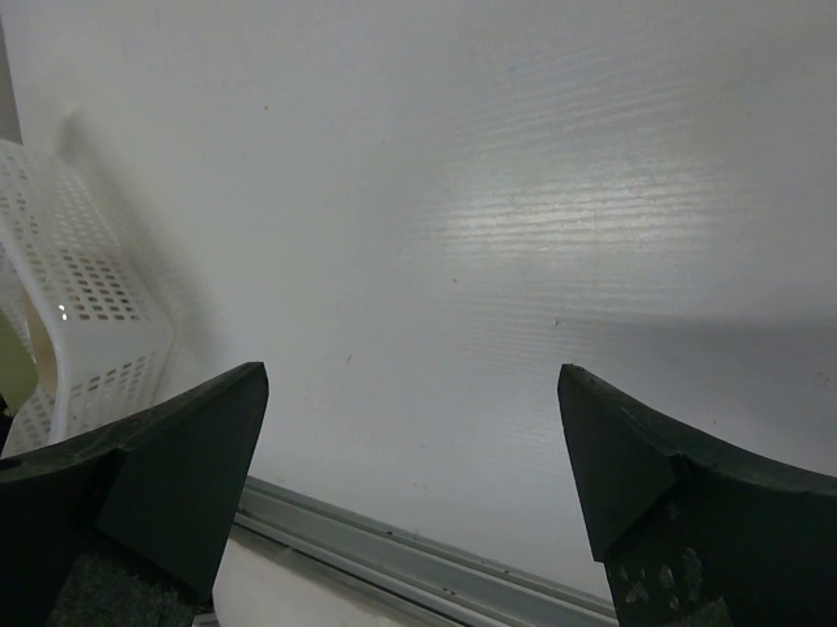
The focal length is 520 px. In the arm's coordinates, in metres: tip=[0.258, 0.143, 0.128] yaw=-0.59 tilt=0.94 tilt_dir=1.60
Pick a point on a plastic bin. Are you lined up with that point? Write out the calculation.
Plastic bin: at (76, 303)
Where the gripper would land if lowered straight down: (571, 323)
Error right in the image ≈ -0.363 m
Error up in the image ≈ -0.013 m (measured in the arm's xy plane; from this camera angle, the point appears above the landing spot)
Image right, in the arm's axes = (cos(yaw), sin(yaw)) = (cos(-0.59), sin(-0.59)) = (0.831, -0.556)
Image up, in the arm's axes = (-sin(yaw), cos(yaw)) = (0.556, 0.831)
Move = error right × image right + error up × image up = -0.363 × (0.831, -0.556) + (-0.013) × (0.556, 0.831) = (-0.309, 0.191) m
Goal = tip + move = (0.258, 0.143) + (-0.309, 0.191) = (-0.051, 0.334) m
Length of the move = √((-0.309)² + 0.191²) = 0.363 m
Lined up (within 0.02 m)? 0.363 ≥ 0.02, so no
